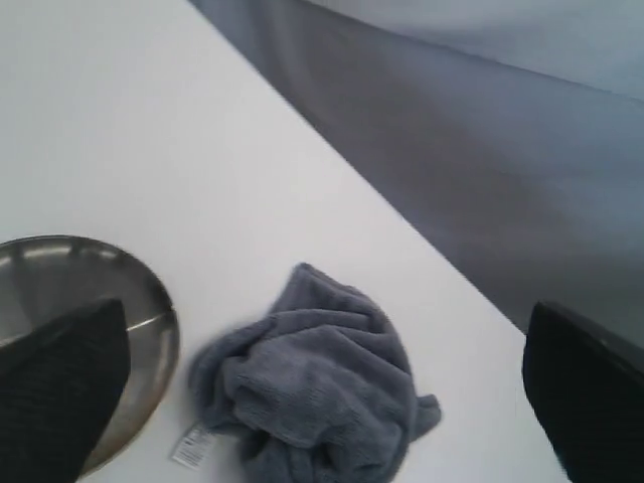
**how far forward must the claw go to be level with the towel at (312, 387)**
290 millimetres ahead.

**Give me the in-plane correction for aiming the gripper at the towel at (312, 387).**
I'd say 6 millimetres to the left and 244 millimetres down.

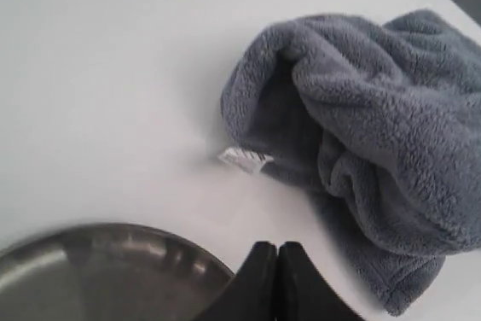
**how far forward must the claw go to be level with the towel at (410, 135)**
132 millimetres ahead.

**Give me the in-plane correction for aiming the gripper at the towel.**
I'd say 79 millimetres to the right and 11 millimetres up.

